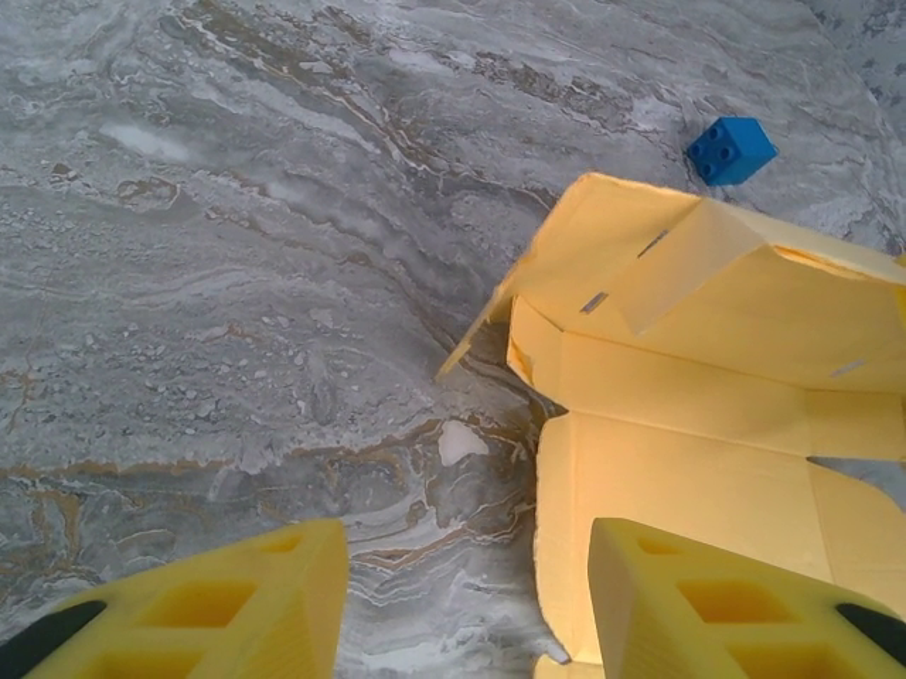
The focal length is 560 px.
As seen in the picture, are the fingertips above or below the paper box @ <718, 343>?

The fingertips appear below the paper box @ <718, 343> in the picture.

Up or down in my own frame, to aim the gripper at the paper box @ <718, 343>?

For pointing at the paper box @ <718, 343>, the required vertical shift in the gripper's frame is down.

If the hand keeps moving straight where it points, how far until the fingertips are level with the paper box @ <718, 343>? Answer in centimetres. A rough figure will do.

Still 16 centimetres.

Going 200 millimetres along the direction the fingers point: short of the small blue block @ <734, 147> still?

Yes.

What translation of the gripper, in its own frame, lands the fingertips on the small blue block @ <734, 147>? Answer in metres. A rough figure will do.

It's 0.17 metres to the right, 0.03 metres up and 0.31 metres forward in the gripper's frame.

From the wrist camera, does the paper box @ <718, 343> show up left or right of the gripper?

The paper box @ <718, 343>? right.

